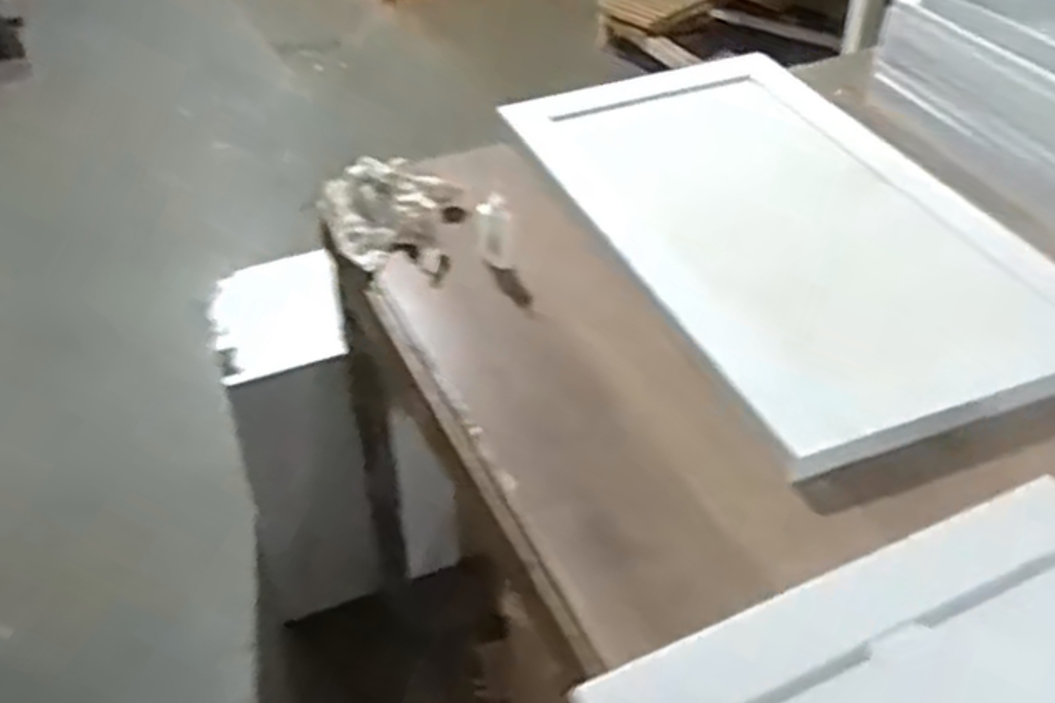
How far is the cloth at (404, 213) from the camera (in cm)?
118.0
